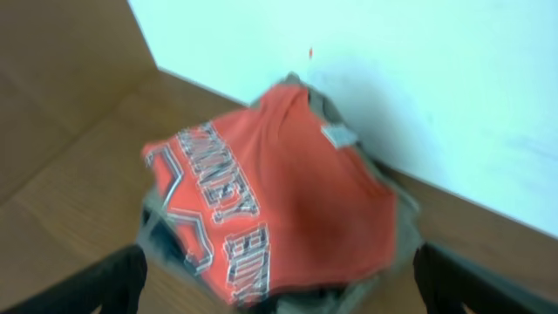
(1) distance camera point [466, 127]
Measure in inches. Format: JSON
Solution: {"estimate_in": 13.9}
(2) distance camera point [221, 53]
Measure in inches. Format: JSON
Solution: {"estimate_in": 18.9}
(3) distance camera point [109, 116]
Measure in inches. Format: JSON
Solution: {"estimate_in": 21.3}
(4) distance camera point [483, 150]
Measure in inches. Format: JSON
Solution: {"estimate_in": 14.3}
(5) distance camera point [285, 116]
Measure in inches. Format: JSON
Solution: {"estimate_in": 14.2}
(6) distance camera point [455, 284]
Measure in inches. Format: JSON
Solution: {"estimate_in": 2.9}
